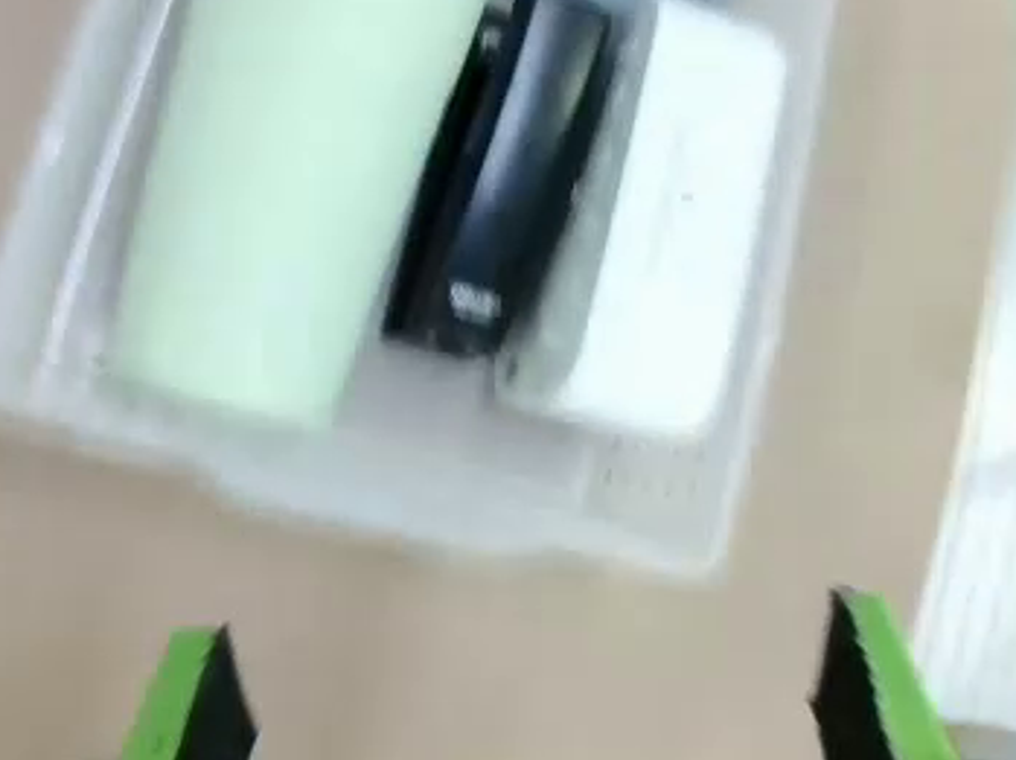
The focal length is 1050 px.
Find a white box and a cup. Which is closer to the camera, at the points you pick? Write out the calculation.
White box: pixel (668, 219), depth ≈ 31.2 cm
Cup: pixel (307, 103), depth ≈ 26.2 cm
Comparison: 26.2 < 31.2
Closer to the camera: cup
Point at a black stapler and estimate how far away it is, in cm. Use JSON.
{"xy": [508, 164], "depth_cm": 31.7}
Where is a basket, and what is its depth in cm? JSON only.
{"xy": [365, 484], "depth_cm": 34.8}
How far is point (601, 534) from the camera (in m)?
0.379
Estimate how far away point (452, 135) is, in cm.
32.0
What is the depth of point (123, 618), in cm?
31.7
